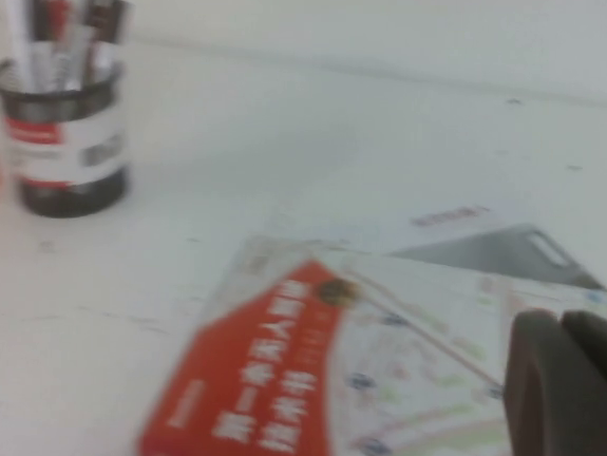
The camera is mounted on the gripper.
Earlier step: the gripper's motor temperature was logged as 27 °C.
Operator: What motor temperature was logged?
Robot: 27 °C
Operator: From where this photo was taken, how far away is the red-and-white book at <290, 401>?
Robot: 32.7 centimeters.
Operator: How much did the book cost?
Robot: The photo can't show what the book cost.
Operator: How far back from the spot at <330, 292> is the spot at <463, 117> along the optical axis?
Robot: 28.4 centimeters.
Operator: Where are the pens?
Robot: In the dark cup
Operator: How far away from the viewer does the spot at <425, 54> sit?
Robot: 75.4 centimeters.
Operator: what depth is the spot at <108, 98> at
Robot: 48.4 centimeters.
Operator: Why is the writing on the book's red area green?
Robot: The writing on the red area is white, not green.
